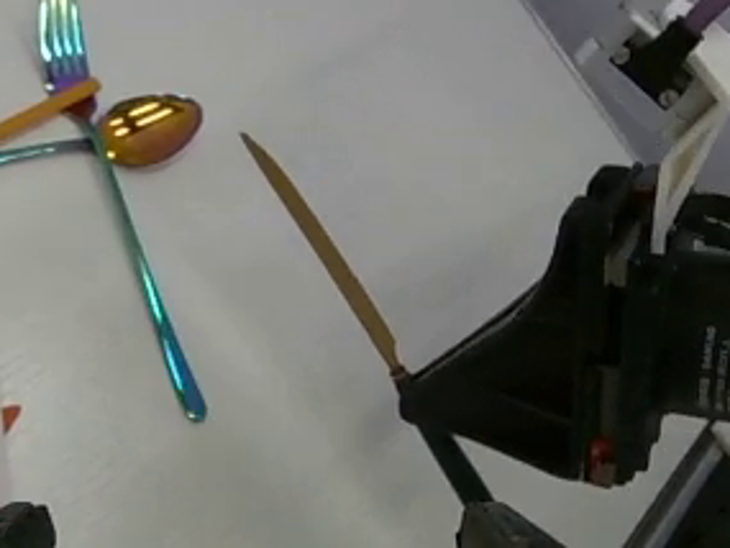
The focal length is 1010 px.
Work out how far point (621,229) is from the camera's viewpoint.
32.4 cm
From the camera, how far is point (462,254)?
59.5 cm
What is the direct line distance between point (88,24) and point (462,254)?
24.1 cm
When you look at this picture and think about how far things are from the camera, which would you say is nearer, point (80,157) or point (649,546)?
Point (80,157)
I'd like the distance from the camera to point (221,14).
56.2 cm
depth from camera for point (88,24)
49.9 cm
